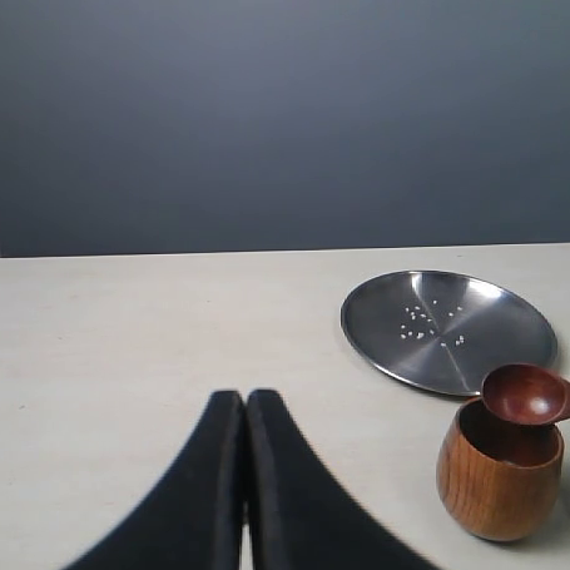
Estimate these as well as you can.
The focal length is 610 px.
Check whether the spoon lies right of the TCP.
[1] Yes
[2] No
[1]
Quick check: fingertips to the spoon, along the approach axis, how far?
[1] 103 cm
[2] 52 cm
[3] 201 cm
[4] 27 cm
[4]
